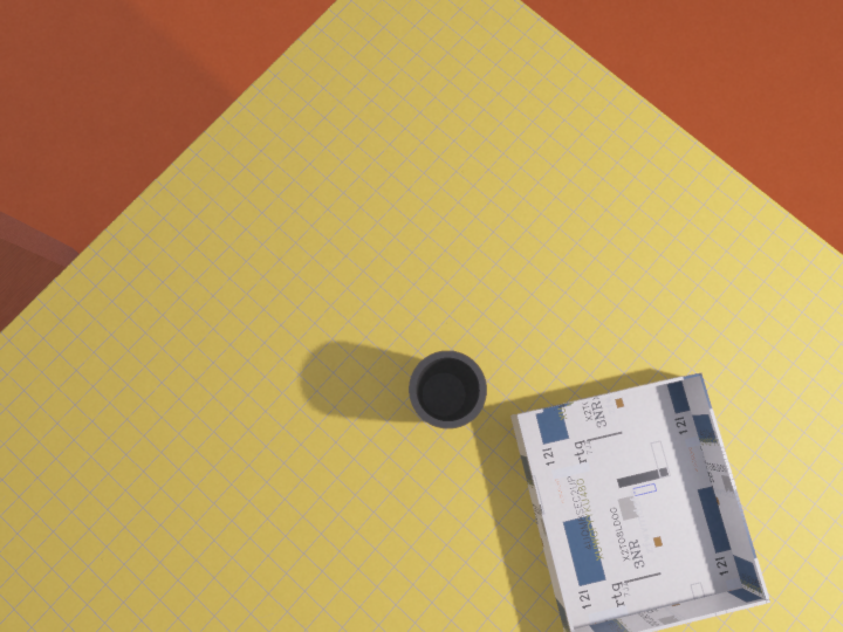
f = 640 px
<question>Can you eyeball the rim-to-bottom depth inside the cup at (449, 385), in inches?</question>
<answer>2.8</answer>
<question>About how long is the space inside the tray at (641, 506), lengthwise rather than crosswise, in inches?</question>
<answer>6.0</answer>
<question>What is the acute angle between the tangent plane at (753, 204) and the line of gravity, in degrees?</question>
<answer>90</answer>
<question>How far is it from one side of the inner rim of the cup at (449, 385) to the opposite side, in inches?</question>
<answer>1.6</answer>
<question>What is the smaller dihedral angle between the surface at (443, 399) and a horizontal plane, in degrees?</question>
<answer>0</answer>
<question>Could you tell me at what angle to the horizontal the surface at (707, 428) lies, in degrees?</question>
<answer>90</answer>
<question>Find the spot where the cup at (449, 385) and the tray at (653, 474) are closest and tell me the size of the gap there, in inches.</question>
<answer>1.1</answer>
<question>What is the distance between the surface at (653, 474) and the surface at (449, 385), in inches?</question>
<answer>6.5</answer>
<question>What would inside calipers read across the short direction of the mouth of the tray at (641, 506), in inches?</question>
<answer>5.1</answer>
